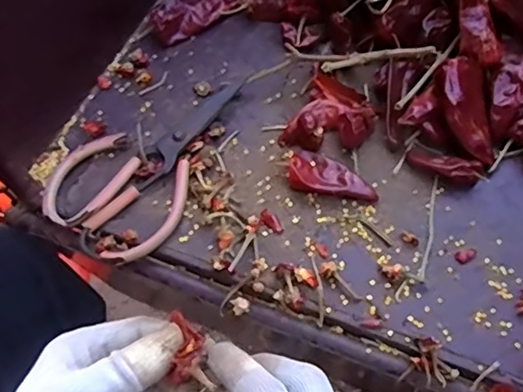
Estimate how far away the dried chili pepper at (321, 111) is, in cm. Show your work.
Edge pixels: (330, 75), (289, 146)
Actual size ~ 6.9 cm
Size in the image = sqrt((330 - 289)**2 + (146 - 75)**2) = 82 px
Focal length ~ 560 px
Distance = focal length * actual size / size in the image = 560 * 6.9 / 82 = 47.1 cm
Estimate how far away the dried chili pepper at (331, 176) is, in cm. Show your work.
Edge pixels: (285, 172), (374, 190)
Actual size ~ 7.3 cm
Size in the image = sqrt((374 - 285)**2 + (190 - 172)**2) = 91 px
Distance = focal length * actual size / size in the image = 560 * 7.3 / 91 = 44.9 cm
